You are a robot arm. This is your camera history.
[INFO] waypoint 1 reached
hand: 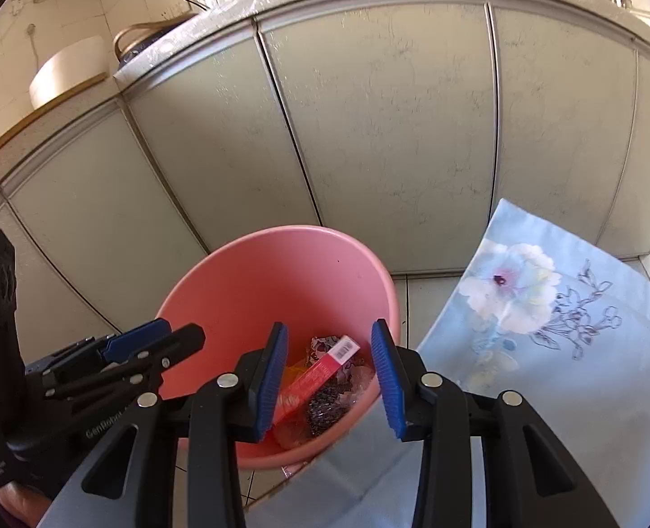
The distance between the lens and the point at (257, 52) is 0.37 meters.
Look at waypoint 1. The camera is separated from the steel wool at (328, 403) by 0.28 meters.
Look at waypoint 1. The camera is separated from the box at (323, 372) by 0.29 meters.
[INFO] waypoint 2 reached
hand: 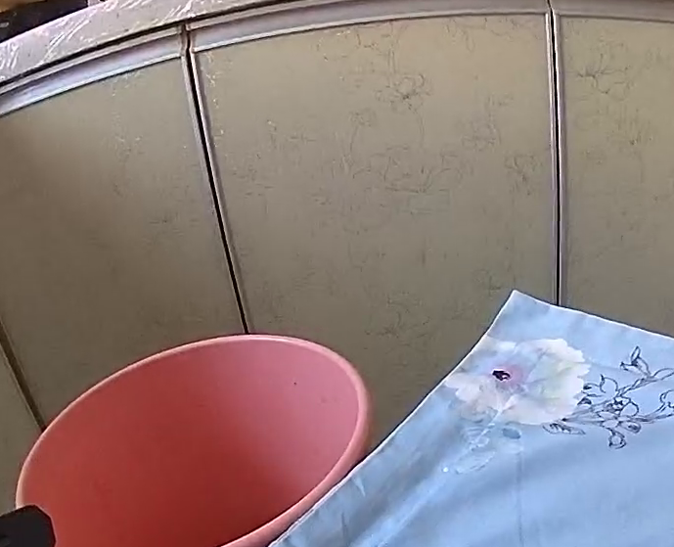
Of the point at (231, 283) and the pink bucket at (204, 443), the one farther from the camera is the point at (231, 283).
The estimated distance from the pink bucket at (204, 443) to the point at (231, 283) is 0.32 meters.
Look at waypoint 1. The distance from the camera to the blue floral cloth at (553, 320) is 0.14 meters.
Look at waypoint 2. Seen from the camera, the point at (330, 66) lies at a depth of 0.63 meters.
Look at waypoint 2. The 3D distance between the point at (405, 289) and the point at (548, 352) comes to 0.38 meters.
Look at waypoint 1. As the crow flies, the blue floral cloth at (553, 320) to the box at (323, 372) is 0.23 meters.
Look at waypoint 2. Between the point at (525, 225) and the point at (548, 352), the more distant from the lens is the point at (525, 225).
